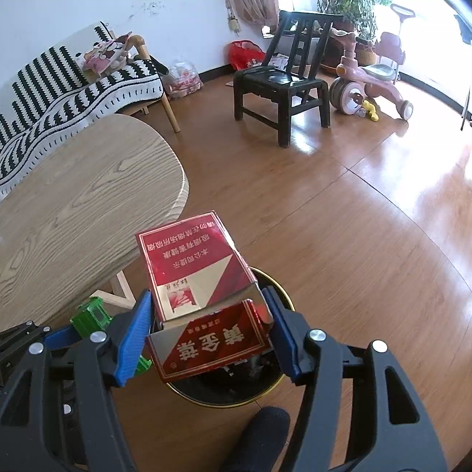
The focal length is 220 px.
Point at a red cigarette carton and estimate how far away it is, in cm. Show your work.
Position in the image: (191, 261)
Edges: (155, 307), (254, 277)
Span in the image = √((254 − 155)² + (307 − 277)²) = 103 px
Physical span ≈ 5.3 cm
Distance = focal length × physical span ÷ span in the image = 220 × 5.3 ÷ 103 = 11.3 cm
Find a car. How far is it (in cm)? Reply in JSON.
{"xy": [92, 312], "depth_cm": 14.6}
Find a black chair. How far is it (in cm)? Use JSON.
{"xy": [279, 90], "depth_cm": 73.0}
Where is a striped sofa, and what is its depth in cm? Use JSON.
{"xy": [61, 84], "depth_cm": 95.7}
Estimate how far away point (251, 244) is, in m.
0.68
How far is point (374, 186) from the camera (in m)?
0.67
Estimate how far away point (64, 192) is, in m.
0.33
